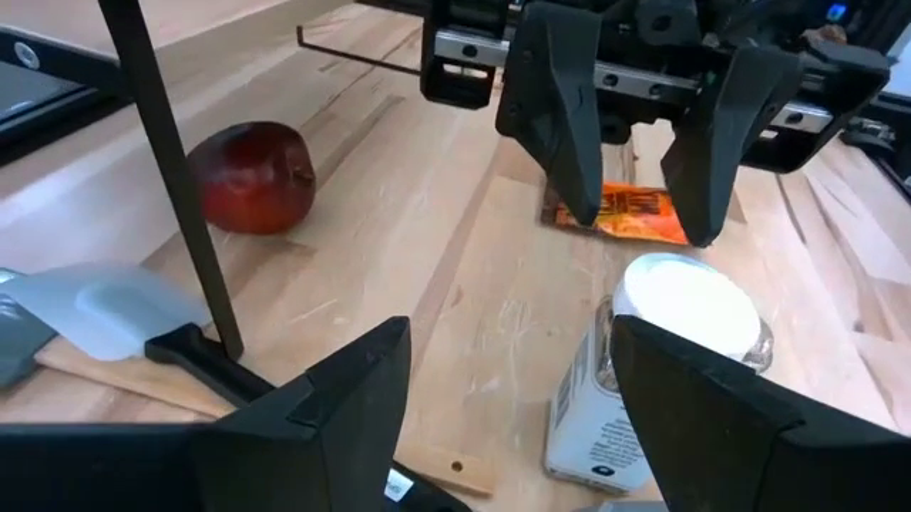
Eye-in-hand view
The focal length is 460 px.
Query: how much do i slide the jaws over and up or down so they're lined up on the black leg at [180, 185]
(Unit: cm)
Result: 10.7 centimetres left and 2.6 centimetres up
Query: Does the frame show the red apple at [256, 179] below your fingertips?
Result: no
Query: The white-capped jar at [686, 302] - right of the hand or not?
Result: yes
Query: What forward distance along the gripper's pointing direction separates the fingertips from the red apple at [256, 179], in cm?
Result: ~16.3 centimetres
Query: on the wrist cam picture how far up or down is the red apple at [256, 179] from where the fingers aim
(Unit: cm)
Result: 1.0 centimetres up
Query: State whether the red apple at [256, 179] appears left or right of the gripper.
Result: left
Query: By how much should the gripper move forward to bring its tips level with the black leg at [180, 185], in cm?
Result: ~6.1 centimetres
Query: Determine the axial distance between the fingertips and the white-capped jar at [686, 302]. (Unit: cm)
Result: ~3.9 centimetres
